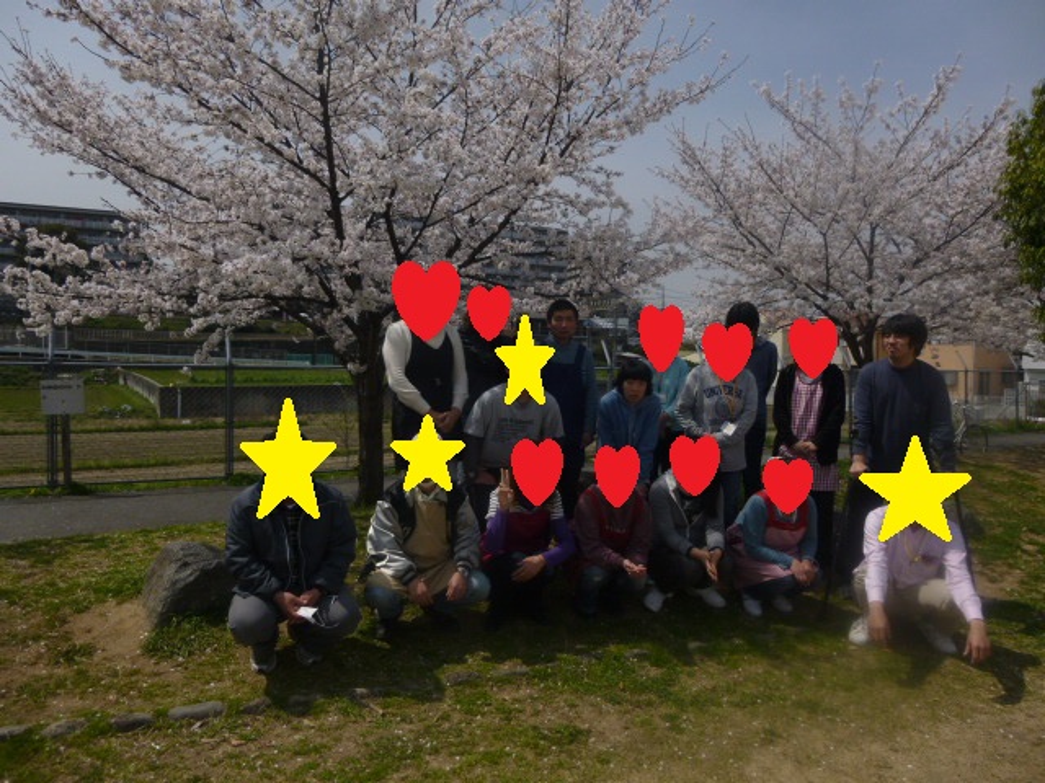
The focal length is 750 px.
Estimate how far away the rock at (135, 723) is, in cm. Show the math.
Edges: (111, 725), (154, 719)
True size ≈ 15.6 cm
Size in pixels = sqrt((154 - 111)^2 + (725 - 719)^2) = 43 px
Depth = focal length * true size / size in pixels = 750 * 15.6 / 43 = 272.1 cm
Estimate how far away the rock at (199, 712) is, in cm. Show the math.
Edges: (167, 717), (225, 707)
True size ≈ 21.6 cm
Size in pixels = sqrt((225 - 167)^2 + (717 - 707)^2) = 59 px
Depth = focal length * true size / size in pixels = 750 * 21.6 / 59 = 274.6 cm
